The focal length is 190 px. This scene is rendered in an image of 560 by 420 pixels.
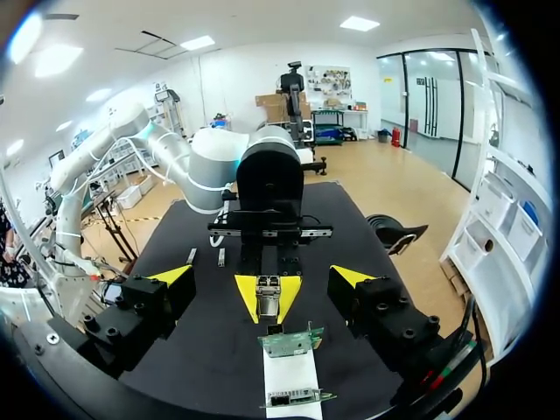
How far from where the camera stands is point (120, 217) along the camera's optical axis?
88.00 inches

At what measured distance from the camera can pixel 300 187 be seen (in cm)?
18.0

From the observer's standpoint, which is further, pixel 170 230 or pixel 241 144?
pixel 170 230

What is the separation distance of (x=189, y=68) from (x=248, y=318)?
12.840 ft

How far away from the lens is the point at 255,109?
3162mm

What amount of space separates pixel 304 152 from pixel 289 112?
0.54 m

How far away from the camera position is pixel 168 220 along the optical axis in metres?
0.59

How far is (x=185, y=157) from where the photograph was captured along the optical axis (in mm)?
384

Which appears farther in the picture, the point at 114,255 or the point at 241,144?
the point at 114,255

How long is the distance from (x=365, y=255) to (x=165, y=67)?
13.847ft

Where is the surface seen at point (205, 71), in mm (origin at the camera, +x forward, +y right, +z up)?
(2657, -1184, 2501)

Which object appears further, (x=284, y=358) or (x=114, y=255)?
(x=114, y=255)

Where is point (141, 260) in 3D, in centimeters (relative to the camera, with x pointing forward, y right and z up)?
(43.5, -37.6, -16.6)

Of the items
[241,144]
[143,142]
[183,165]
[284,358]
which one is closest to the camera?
[284,358]

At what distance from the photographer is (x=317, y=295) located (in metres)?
0.32

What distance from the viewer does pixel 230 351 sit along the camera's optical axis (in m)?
0.24

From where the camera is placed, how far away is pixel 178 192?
8.607 ft

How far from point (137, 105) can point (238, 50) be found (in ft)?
10.80

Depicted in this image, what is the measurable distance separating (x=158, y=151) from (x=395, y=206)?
79.06 inches

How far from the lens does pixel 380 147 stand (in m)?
3.12

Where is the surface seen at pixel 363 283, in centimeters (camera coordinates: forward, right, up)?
(7.3, 4.5, -3.8)

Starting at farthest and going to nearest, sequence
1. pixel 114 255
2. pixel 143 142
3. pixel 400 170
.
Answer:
pixel 400 170 > pixel 114 255 > pixel 143 142

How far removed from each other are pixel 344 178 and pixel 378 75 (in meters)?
2.99
